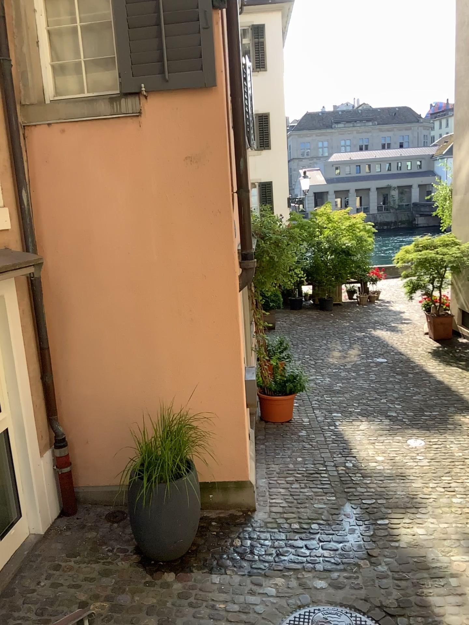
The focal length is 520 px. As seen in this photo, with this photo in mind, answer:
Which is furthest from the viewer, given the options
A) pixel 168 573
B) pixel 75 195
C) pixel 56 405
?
pixel 56 405

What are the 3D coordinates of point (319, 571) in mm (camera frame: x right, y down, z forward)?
(611, 1886, 3748)

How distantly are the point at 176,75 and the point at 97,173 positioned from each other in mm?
977

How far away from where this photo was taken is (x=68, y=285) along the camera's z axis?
4367 mm

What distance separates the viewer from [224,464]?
4.59 m

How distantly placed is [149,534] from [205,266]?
82.0 inches

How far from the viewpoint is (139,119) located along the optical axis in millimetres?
4059

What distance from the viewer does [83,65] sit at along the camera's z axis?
4266mm

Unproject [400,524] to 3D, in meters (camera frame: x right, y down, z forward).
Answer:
(1.35, 1.75, 4.24)

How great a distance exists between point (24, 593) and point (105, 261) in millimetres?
2496

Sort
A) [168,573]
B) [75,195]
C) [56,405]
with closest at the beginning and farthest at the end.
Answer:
[168,573], [75,195], [56,405]

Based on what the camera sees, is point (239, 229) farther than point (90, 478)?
No

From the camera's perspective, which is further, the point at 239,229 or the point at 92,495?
the point at 92,495

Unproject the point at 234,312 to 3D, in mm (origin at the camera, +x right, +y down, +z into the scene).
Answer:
(-8, 15, 4254)

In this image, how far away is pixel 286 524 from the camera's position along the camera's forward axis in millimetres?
4316

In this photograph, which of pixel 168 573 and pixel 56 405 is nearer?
pixel 168 573

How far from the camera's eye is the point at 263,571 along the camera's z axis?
12.4ft

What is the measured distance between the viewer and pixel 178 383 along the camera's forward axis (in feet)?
14.6

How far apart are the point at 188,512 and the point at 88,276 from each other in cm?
206

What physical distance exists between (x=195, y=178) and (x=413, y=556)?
331 centimetres

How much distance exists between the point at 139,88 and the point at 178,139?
1.55 ft

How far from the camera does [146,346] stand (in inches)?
174

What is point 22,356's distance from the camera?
13.1 feet
